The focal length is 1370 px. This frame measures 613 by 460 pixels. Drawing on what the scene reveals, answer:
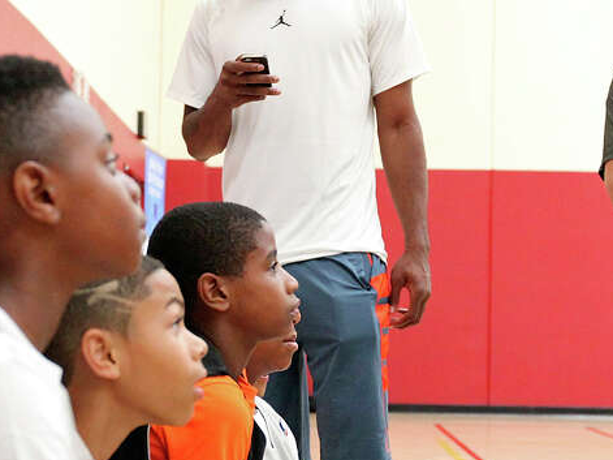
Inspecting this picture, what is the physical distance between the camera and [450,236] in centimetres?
1167

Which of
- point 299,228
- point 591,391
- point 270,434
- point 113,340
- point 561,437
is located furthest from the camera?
point 591,391

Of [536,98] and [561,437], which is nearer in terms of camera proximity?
[561,437]

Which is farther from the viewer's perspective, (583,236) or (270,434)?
(583,236)

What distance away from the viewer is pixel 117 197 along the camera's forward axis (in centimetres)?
140

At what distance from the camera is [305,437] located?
10.3 feet

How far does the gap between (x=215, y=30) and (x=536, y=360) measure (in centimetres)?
879

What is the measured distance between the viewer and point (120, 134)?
950cm

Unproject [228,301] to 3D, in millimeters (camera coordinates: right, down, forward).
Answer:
(-122, 111, 2115)

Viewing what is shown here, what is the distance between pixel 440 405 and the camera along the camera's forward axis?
11.7 m

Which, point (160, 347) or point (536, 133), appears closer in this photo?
point (160, 347)

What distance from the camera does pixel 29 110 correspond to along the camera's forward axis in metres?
1.38

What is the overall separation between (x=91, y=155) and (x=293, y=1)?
1.84 meters

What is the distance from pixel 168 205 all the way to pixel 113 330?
10213 millimetres

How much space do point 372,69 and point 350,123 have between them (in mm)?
162

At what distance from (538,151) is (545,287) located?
114cm

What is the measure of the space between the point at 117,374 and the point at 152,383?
0.04 metres

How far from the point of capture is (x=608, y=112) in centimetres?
328

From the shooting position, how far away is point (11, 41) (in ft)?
20.0

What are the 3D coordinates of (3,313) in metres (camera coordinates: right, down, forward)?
(-0.28, 0.08, 1.26)

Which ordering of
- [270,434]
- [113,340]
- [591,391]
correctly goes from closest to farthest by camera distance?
[113,340]
[270,434]
[591,391]

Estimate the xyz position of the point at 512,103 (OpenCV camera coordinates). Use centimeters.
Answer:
(172, -106, 1173)

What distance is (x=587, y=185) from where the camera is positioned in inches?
457
